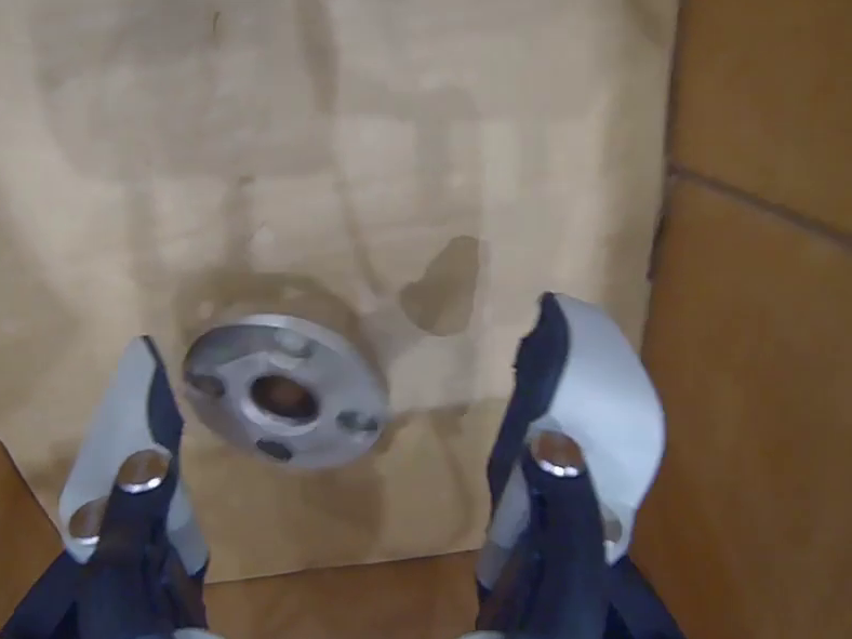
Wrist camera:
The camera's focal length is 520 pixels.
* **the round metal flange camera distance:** 6 inches
